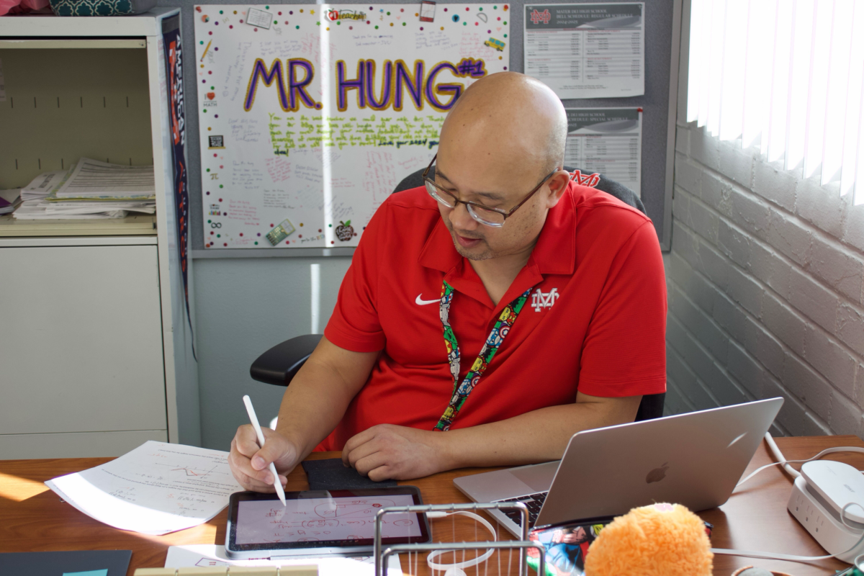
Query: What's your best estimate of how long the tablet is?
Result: About 0.24 meters, I think.
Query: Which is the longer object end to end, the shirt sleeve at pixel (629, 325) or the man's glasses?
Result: The shirt sleeve, I'd say.
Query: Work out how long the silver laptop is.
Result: It's about 0.35 meters long.
